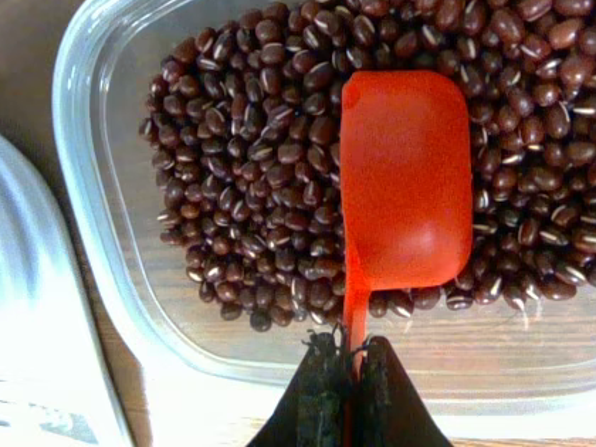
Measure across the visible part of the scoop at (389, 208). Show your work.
True size ≈ 2.9 cm
Opposite edges: (344, 210), (470, 207)
Size in pixels = √((470 − 344)² + (210 − 207)²) = 126 px
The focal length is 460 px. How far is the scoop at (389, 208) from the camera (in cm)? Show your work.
Distance from the camera = focal length × true size ÷ size in pixels = 460 × 2.9 ÷ 126 = 10.6 cm
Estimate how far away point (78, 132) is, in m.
0.130
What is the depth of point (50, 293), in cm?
24.7
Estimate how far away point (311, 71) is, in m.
0.123
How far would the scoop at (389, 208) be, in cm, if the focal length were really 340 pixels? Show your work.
Distance from the camera = focal length × true size ÷ size in pixels = 340 × 2.9 ÷ 126 = 7.8 cm
